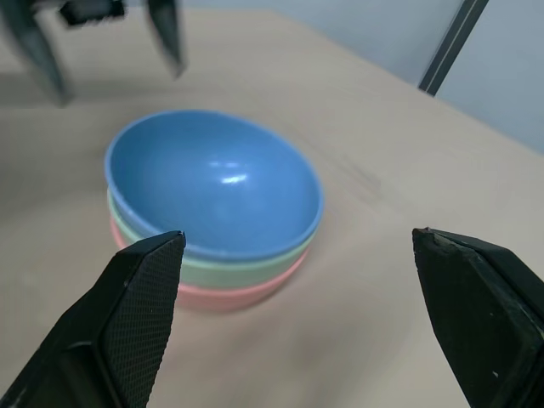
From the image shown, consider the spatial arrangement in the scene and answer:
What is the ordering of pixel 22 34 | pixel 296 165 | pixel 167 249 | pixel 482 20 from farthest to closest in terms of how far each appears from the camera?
1. pixel 482 20
2. pixel 296 165
3. pixel 22 34
4. pixel 167 249

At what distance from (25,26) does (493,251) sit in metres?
0.21

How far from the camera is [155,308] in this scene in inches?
3.05

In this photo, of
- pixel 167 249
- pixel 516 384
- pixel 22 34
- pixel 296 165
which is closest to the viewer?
pixel 516 384

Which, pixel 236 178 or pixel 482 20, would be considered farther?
pixel 482 20

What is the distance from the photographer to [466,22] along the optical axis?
0.81 metres

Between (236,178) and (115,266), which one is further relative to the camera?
(236,178)

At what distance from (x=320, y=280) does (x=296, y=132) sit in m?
0.22

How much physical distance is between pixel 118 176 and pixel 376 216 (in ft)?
0.79

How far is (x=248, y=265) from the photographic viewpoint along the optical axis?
0.19 meters

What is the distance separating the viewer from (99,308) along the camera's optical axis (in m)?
0.06

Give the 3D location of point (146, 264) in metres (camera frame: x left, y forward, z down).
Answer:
(0.027, 0.074, 0.014)

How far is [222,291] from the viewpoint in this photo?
20.2 cm

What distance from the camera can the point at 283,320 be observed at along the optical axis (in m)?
0.23

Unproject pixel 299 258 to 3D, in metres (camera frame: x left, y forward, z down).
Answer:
(-0.024, 0.247, 0.041)

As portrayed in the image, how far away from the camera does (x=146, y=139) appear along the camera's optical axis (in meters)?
0.25

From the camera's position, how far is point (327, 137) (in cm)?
43.8

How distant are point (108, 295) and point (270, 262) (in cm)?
14.2

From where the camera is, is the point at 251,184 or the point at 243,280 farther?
the point at 251,184

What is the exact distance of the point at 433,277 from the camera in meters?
0.09

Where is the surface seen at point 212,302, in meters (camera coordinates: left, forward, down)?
(0.035, 0.216, 0.064)

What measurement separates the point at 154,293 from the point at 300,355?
168 millimetres

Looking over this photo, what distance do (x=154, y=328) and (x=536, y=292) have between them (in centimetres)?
7.8
